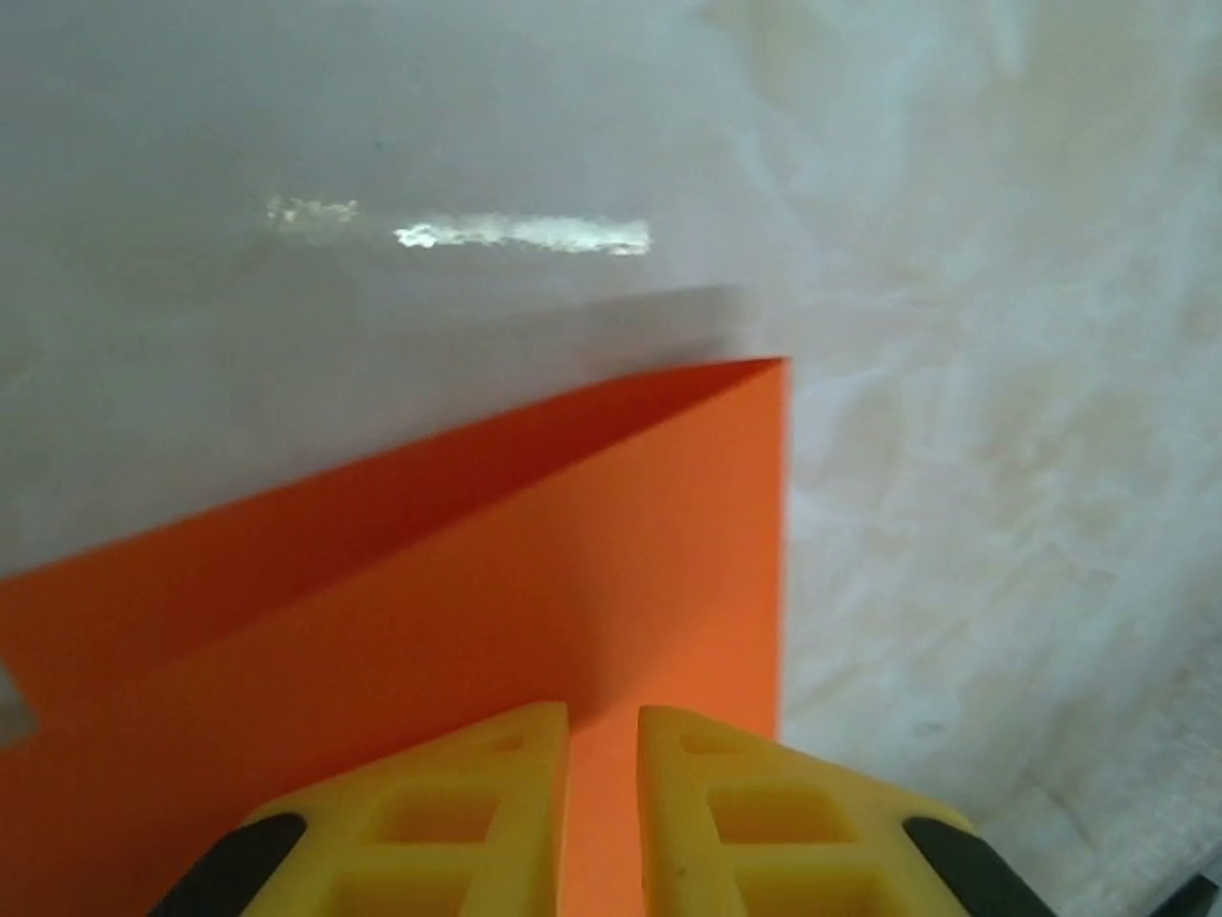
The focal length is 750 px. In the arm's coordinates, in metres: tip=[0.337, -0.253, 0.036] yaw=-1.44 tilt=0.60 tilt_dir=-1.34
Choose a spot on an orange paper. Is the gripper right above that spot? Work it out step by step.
Orange paper: at (575, 549)
Going straight down, the gripper lands at: (590, 724)
Error right in the picture ≈ -0.002 m
Error up in the picture ≈ 0.025 m
Picture right, in the arm's axes = (cos(yaw), sin(yaw)) = (cos(-1.44), sin(-1.44)) = (0.130, -0.991)
Picture up, in the arm's axes = (-sin(yaw), cos(yaw)) = (0.991, 0.130)
Move = error right * picture right + error up * picture up = -0.002 * (0.130, -0.991) + 0.025 * (0.991, 0.130) = (0.025, 0.005) m
Target = tip + move = (0.337, -0.253) + (0.025, 0.005) = (0.362, -0.248) m
Length of the move = sqrt(0.025^2 + 0.005^2) = 0.025 m
Lined up (within 0.02 m)? 0.025 >= 0.02, so no
